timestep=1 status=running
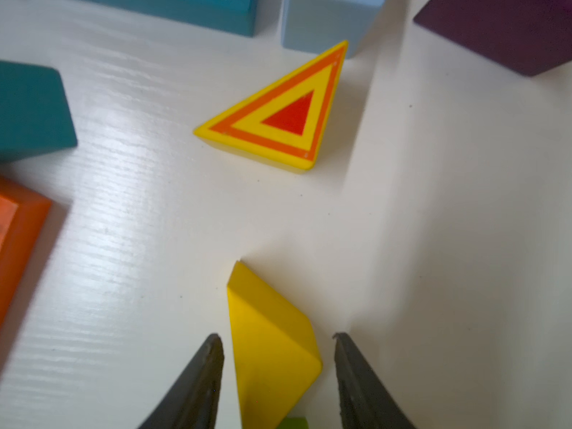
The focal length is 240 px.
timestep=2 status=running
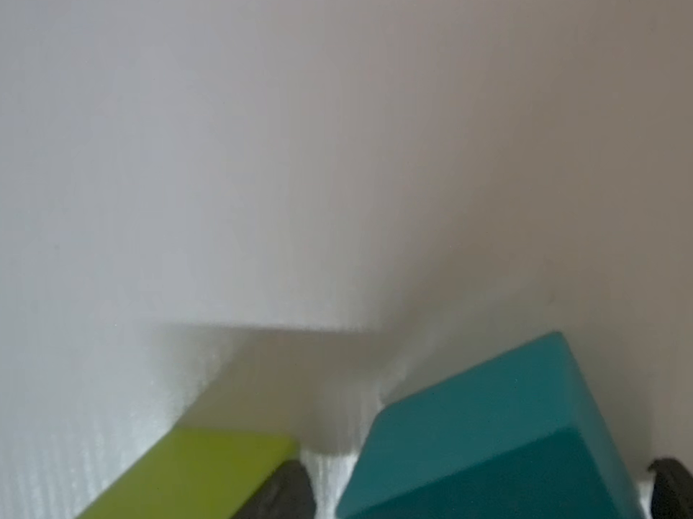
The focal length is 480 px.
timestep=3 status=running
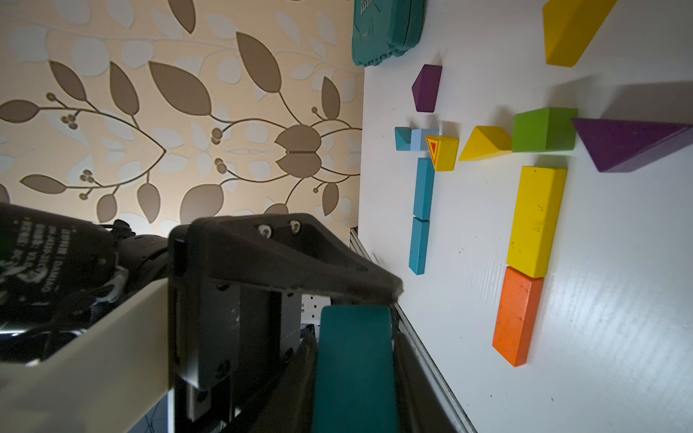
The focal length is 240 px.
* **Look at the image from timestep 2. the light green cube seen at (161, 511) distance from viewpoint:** 10 cm
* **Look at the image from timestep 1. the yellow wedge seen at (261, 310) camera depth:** 8 cm
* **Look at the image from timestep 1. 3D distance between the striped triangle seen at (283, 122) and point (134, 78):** 7 cm
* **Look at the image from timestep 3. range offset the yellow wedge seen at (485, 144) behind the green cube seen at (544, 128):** 5 cm
